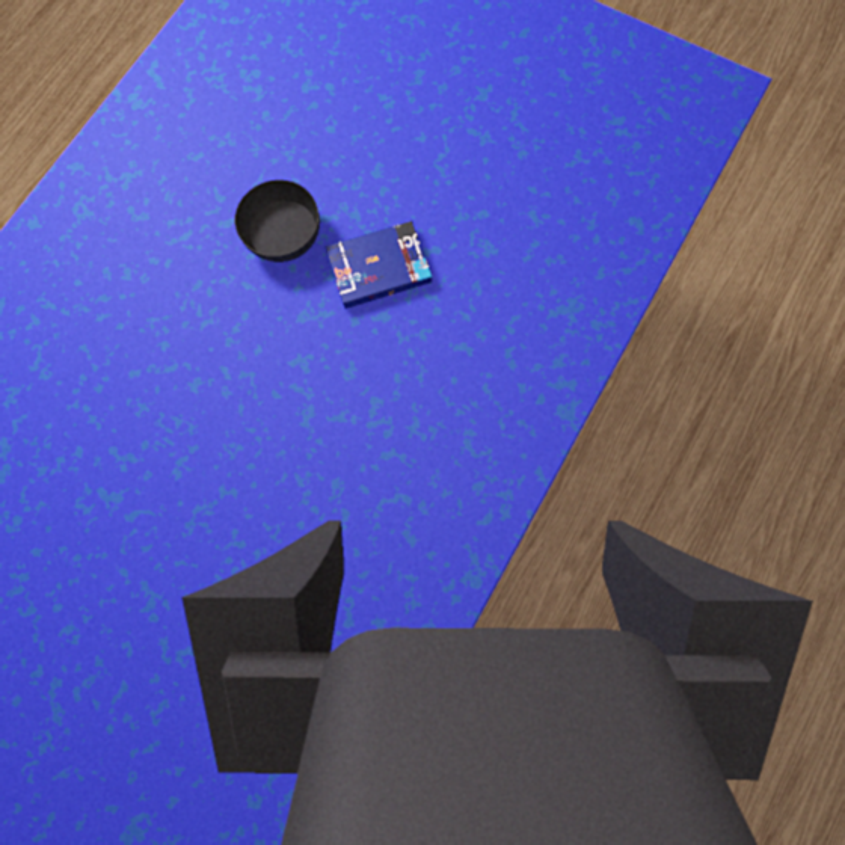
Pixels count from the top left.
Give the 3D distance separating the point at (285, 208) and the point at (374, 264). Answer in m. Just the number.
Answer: 0.100
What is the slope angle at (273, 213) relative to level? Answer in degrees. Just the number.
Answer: 1
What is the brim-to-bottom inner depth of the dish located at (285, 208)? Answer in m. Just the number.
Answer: 0.022
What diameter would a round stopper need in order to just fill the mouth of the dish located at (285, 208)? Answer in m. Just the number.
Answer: 0.070
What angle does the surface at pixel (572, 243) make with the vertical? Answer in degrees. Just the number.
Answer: 90
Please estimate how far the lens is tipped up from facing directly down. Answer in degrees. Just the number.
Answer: 12
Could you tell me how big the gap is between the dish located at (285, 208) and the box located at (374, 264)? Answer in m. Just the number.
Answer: 0.009
